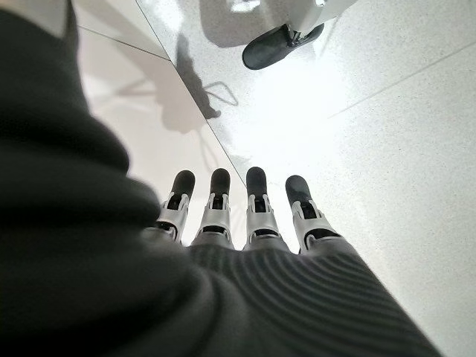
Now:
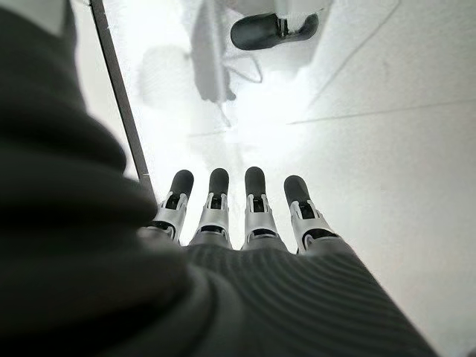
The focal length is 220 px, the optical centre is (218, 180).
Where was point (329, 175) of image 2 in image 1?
[444, 122]
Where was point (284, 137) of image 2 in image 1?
[383, 104]
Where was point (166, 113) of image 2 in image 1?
[254, 128]
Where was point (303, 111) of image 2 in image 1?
[395, 70]
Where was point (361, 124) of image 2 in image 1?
[459, 60]
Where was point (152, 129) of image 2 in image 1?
[243, 148]
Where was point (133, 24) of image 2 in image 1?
[203, 62]
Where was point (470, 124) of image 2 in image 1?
out of view
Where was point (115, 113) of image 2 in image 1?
[215, 145]
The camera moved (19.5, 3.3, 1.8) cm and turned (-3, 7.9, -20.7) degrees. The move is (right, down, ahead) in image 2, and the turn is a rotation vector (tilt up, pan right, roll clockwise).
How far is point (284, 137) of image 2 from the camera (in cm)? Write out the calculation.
Same point in image 1: (383, 104)
Lens distortion: small
Without the rotation = (383, 104) rotated by (3, -7.9, 20.7) degrees = (358, 152)
Disparity in x = 358 − 284 = 74 px
Pixels from centre = 358 − 218 = 140 px
Depth = (focal length × move right − pixels from centre × move ahead) / disparity = (220 × 19.5 − 140 × 1.8) / 74 = (4290 − 252) / 74 = 4038 / 74 = 54.6 cm
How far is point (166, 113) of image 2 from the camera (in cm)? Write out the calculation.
Same point in image 1: (254, 128)
Lens distortion: small
Without the rotation = (254, 128) rotated by (3, -7.9, 20.7) degrees = (242, 128)
Disparity in x = 242 − 166 = 76 px
Pixels from centre = 242 − 218 = 24 px
Depth = (focal length × move right − pixels from centre × move ahead) / disparity = (220 × 19.5 − 24 × 1.8) / 76 = (4290 − 43.2) / 76 = 4246.8 / 76 = 55.9 cm
